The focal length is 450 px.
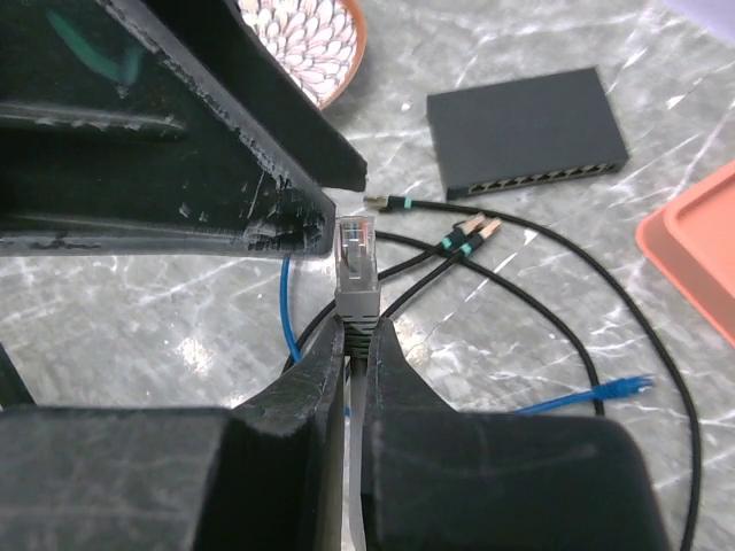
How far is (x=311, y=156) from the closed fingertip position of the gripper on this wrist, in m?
0.075

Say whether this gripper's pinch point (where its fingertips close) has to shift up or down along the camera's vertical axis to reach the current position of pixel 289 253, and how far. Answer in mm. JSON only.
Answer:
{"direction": "up", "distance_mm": 23}

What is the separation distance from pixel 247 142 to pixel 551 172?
34.8cm

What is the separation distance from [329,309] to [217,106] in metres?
0.303

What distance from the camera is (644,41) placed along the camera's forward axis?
0.446m

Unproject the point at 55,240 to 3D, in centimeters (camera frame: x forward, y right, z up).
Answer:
(8.7, -6.2, 0.6)

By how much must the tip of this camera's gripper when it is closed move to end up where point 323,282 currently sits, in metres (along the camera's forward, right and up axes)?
(0.245, -0.041, 0.010)

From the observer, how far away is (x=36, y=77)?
0.272 feet

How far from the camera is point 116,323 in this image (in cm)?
40.0

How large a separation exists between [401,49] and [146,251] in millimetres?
445

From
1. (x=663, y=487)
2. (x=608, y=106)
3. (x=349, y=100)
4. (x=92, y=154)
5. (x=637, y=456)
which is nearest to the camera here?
(x=637, y=456)

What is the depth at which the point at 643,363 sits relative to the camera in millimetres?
351

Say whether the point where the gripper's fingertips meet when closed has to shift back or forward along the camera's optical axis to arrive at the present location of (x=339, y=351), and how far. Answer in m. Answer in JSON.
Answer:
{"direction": "back", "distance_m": 0.041}

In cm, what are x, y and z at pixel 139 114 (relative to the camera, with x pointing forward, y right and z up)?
(8.6, -4.6, 3.1)

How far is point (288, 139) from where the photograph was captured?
17.8cm

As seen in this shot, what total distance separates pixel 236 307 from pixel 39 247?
316 millimetres

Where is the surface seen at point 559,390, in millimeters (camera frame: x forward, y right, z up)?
(349, 143, -92)

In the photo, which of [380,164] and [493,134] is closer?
[493,134]

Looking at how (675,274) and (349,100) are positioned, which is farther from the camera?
(349,100)

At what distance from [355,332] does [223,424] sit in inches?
3.68

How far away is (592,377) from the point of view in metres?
0.347

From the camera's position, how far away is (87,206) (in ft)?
0.303

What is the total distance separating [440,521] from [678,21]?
1.914 feet

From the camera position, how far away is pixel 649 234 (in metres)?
0.369

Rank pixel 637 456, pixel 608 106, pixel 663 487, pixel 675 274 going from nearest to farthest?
pixel 637 456
pixel 663 487
pixel 675 274
pixel 608 106

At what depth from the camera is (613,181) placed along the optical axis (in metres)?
0.401

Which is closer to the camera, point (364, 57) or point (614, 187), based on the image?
point (614, 187)
